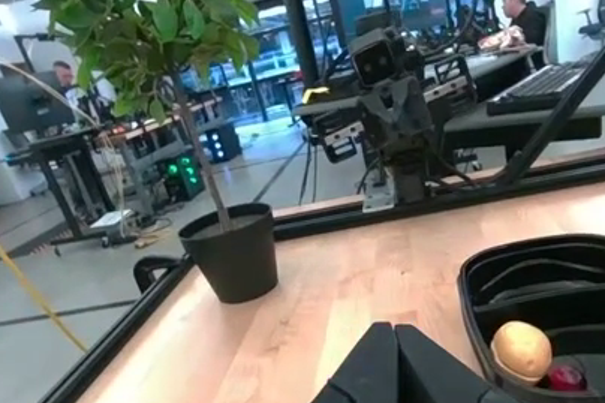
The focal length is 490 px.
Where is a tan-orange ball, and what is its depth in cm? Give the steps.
Pixel: (521, 349)
Endpoints: (495, 337), (550, 364)
Size in pixels = √((550 − 495)² + (364 − 337)²) = 61 px
Real size ≈ 4.2 cm
Distance = focal length × real size ÷ size in pixels = 490 × 4.2 ÷ 61 = 33.7 cm
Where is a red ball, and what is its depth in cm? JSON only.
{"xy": [568, 379], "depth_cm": 32.9}
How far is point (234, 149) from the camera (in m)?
5.435
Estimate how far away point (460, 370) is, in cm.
8.1
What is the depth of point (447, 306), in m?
0.499
